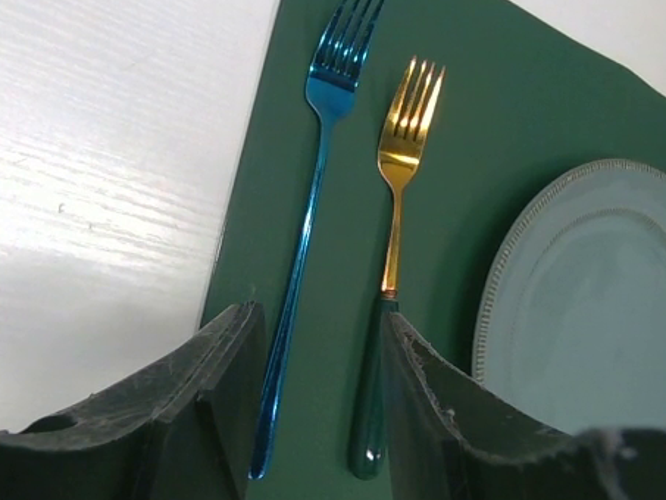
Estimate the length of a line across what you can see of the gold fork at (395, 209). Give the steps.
Physical size: about 19.7 cm
Opposite edges: (354, 473), (419, 62)
Size in the image = sqrt((419 - 354)^2 + (473 - 62)^2) = 416 px
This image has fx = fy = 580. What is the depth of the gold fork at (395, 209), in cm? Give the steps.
Depth = focal length * physical size / size in the image = 580 * 19.7 / 416 = 27.5 cm
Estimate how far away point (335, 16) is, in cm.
24.9
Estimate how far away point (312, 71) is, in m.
0.253
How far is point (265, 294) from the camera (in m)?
0.245
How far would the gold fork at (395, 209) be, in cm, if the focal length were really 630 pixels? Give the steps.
Depth = focal length * physical size / size in the image = 630 * 19.7 / 416 = 29.8 cm
